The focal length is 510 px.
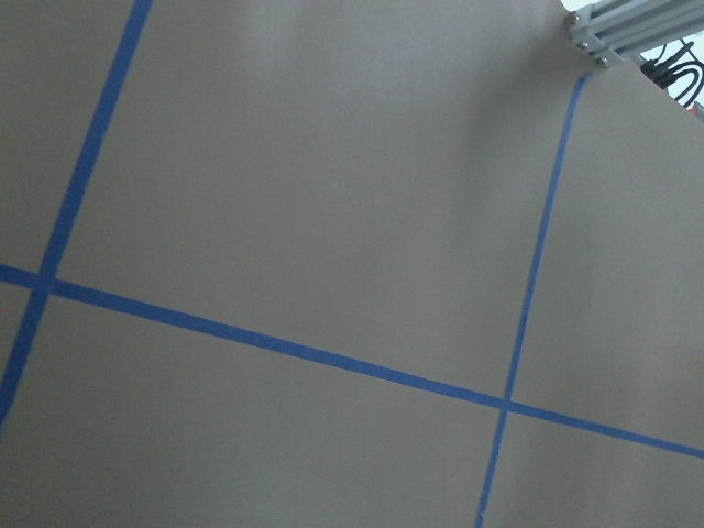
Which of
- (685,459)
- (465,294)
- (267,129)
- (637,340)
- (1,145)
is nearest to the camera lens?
(1,145)

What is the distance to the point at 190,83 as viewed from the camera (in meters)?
0.355

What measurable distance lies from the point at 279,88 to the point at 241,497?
1.000 ft

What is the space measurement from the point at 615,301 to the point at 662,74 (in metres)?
0.353

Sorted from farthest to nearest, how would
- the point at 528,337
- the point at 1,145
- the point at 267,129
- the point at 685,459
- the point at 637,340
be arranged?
the point at 685,459 → the point at 637,340 → the point at 528,337 → the point at 267,129 → the point at 1,145

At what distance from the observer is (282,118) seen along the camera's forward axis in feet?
1.267

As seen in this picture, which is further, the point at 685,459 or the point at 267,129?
the point at 685,459

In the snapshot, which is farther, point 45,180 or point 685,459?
point 685,459

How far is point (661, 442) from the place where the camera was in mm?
608

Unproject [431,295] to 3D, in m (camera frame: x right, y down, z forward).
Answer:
(0.070, 0.025, 0.451)

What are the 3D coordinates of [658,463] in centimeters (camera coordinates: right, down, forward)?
(36.3, 23.4, 60.4)

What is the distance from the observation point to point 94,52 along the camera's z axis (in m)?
0.328

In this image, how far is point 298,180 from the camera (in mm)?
393

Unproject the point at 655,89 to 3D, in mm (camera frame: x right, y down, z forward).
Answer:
(351, -206, 591)

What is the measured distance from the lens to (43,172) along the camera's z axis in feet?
1.037

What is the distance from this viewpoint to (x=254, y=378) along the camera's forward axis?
379mm

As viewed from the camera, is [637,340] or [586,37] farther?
[637,340]

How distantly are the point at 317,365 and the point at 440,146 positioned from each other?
218mm

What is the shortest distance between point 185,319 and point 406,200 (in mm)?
204

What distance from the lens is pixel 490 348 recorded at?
483 millimetres

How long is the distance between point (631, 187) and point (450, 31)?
11.15 inches

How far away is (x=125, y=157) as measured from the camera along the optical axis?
33.7 centimetres

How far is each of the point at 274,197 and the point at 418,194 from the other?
131 millimetres
